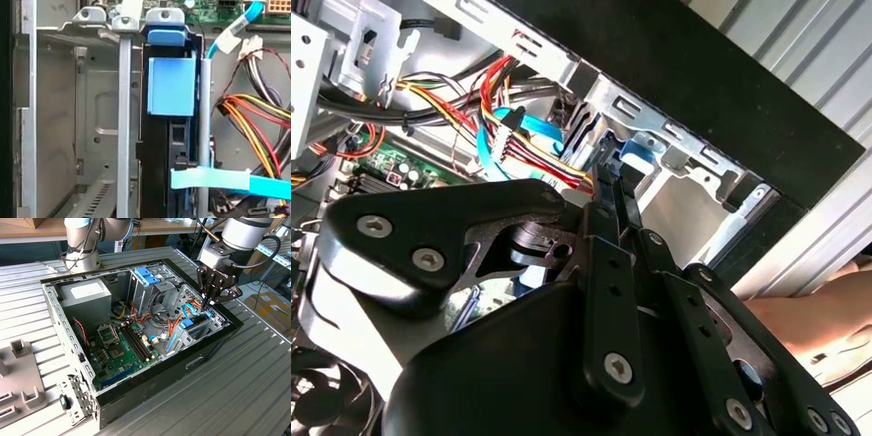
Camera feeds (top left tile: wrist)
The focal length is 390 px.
Going straight from the disk at <170, 147> to pixel <108, 166> covers 17 cm.
distance from pixel <95, 92> to pixel <176, 158> is roughly 17 cm
The estimated depth of the disk at <170, 147> from the camera is 18 cm.
Of pixel <39, 99> and pixel <95, 92>, the one nearer the lens is pixel <39, 99>.
The estimated depth of pixel <108, 166> from the camera is 34 cm.
Measured from the camera, the farther of pixel <82, 2> and pixel <176, 158> is pixel <82, 2>.
The camera sees pixel <45, 81> at a depth of 26 cm.
